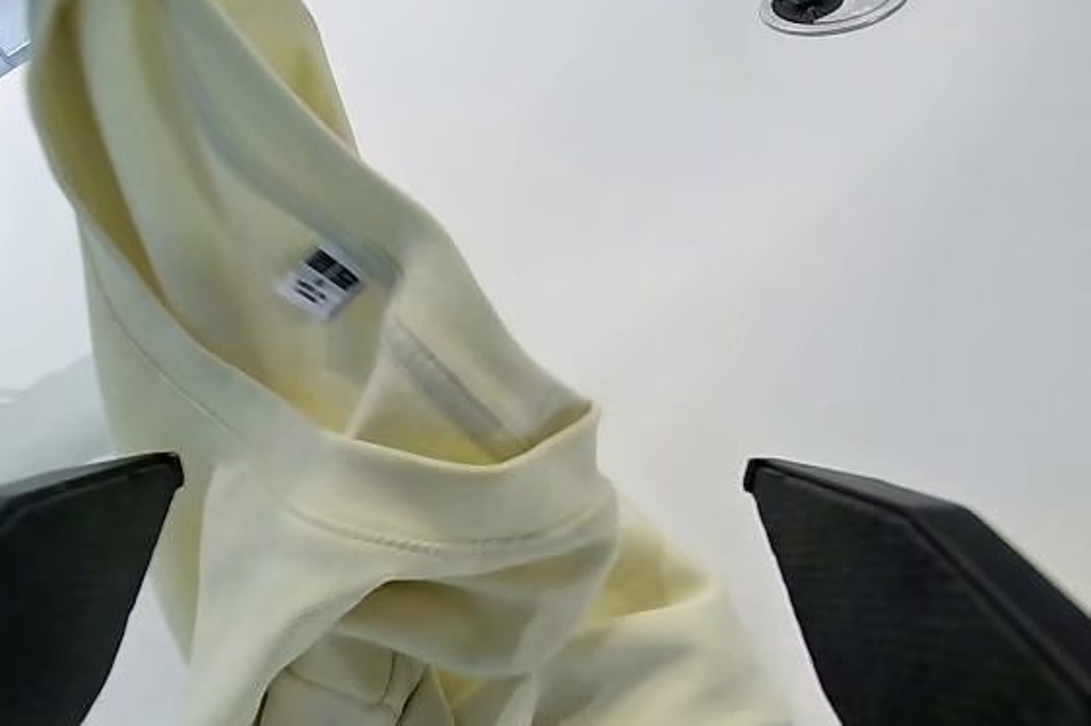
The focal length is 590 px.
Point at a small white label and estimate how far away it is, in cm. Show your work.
Position in the image: (317, 282)
Endpoints: (302, 263), (347, 303)
Size in the image = √((347 − 302)² + (303 − 263)²) = 60 px
Physical size ≈ 1.2 cm
Distance from the camera = focal length × physical size / size in the image = 590 × 1.2 / 60 = 11.8 cm
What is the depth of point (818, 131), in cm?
22.4
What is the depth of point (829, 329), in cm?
18.0
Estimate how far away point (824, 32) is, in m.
0.253
